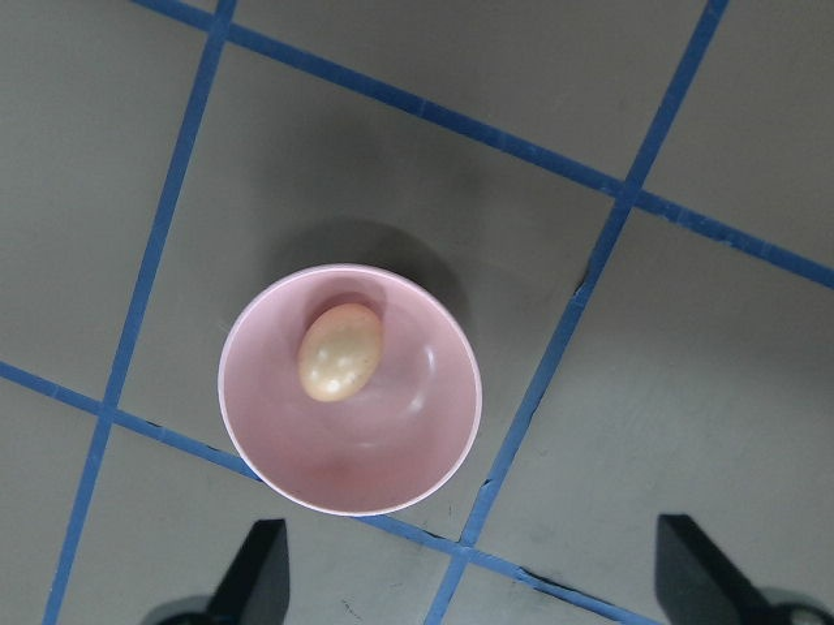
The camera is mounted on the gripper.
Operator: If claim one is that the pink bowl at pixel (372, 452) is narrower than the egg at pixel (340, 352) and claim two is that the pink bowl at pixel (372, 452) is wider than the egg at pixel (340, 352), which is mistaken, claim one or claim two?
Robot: claim one
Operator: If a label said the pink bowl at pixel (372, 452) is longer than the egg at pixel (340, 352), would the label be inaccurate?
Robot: no
